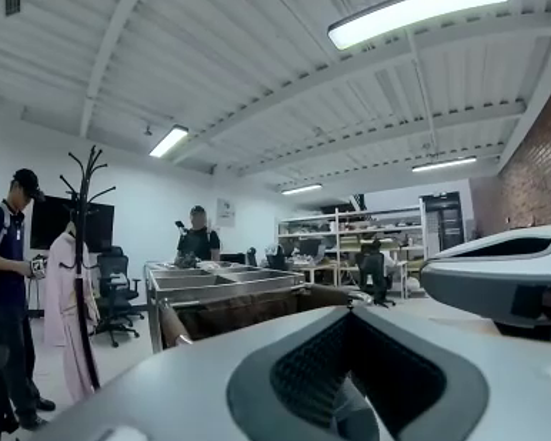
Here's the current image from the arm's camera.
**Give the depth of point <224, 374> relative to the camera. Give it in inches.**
Depth: 2.6 in.

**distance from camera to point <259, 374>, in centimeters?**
I'd say 6.5 cm.

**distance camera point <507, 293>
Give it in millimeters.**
Roughly 61 mm.

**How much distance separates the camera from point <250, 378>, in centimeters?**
That's 6.4 cm.

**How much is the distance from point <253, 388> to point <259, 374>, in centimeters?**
About 0.5 cm, straight-line.

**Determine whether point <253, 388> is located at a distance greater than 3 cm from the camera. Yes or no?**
Yes

